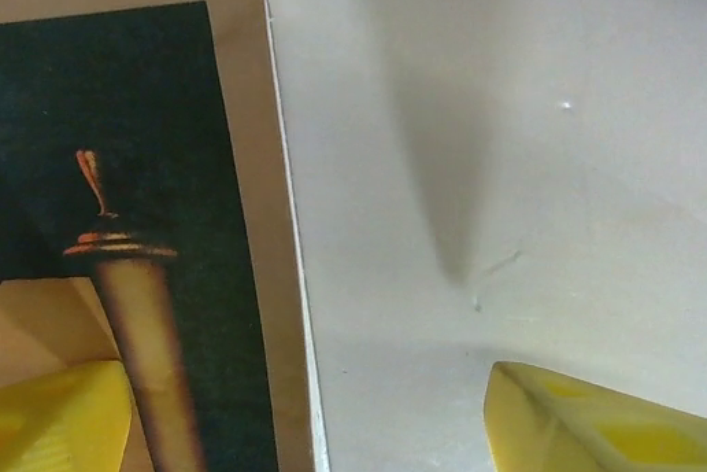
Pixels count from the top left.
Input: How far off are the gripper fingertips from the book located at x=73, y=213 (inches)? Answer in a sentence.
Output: The Euclidean distance from the gripper fingertips to the book located at x=73, y=213 is 2 inches.
